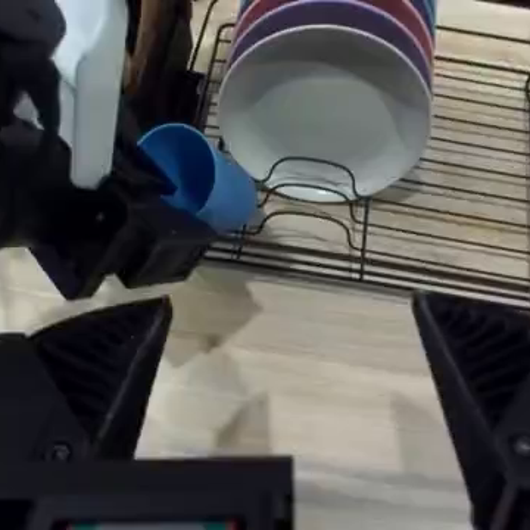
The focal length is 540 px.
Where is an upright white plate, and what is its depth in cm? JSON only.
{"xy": [321, 102], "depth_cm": 44.1}
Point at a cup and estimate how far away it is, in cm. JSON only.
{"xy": [199, 174], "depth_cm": 43.2}
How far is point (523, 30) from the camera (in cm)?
61.5
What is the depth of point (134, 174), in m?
0.286
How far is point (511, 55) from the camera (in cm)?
59.6
